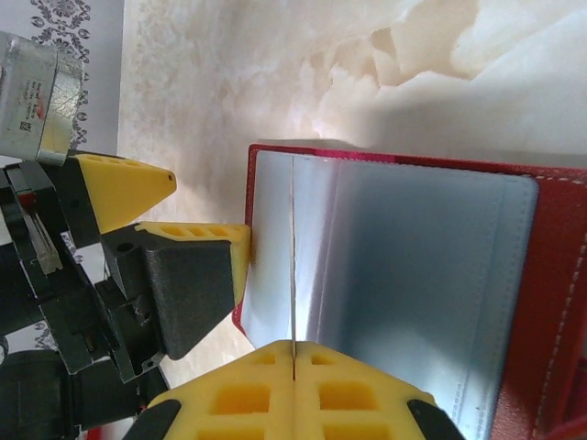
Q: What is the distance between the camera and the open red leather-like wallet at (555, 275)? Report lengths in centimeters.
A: ~7.8 cm.
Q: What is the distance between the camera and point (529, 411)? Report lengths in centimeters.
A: ~8.2 cm.
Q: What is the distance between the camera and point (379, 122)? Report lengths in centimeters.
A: ~12.9 cm.
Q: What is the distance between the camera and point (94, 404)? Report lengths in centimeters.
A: ~33.9 cm.
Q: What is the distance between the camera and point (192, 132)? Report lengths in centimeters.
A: ~28.2 cm.
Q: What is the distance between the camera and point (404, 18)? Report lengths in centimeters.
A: ~11.9 cm.
